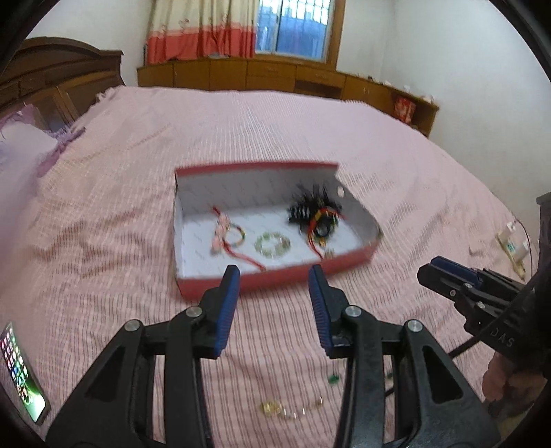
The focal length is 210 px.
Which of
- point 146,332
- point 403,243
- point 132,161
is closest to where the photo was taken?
point 146,332

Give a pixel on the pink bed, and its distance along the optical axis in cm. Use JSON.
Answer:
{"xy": [275, 131], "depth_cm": 61.8}

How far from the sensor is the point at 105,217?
0.252 m

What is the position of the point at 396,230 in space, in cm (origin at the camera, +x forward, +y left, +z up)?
(34.2, -22.9, -1.7)

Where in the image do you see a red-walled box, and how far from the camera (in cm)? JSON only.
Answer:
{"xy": [275, 279], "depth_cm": 22.5}

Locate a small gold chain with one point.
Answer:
[270,408]

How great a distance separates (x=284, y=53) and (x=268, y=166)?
8.581 feet

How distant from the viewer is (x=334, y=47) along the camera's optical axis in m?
1.912

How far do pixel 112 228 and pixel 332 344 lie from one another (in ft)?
1.086

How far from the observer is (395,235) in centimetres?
33.1

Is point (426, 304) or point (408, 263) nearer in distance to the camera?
point (426, 304)

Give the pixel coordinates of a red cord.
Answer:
[243,258]

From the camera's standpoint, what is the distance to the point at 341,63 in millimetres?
2072

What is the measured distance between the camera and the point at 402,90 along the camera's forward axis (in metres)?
1.638

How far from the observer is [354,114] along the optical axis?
97.1 centimetres

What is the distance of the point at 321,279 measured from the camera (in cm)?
9.9

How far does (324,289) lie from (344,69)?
300.3 centimetres

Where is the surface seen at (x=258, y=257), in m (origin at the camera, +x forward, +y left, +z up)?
(0.276, 0.019, -0.048)

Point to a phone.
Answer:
(22, 372)

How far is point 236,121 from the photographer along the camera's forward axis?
66.0 centimetres

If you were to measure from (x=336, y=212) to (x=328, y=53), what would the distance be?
2776 millimetres

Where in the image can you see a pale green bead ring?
(271, 245)
